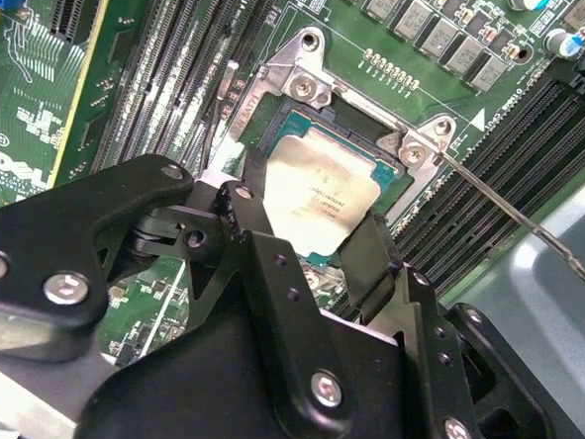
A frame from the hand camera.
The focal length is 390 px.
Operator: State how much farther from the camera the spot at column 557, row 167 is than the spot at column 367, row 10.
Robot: Seen from the camera, the spot at column 557, row 167 lies further off than the spot at column 367, row 10 by about 0.029 m.
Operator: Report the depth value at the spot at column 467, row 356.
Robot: The spot at column 467, row 356 has a depth from the camera of 0.106 m.
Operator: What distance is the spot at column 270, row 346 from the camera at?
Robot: Judging by eye, the spot at column 270, row 346 is 0.067 m from the camera.
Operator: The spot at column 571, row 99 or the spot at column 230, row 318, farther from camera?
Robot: Checking the spot at column 571, row 99 against the spot at column 230, row 318, the farther from the camera turns out to be the spot at column 571, row 99.
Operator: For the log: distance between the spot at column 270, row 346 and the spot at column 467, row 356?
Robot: The direct distance between the spot at column 270, row 346 and the spot at column 467, row 356 works out to 0.066 m.
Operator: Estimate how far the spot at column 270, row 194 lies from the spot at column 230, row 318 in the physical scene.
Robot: The real-world distance between the spot at column 230, row 318 and the spot at column 270, row 194 is approximately 0.080 m.
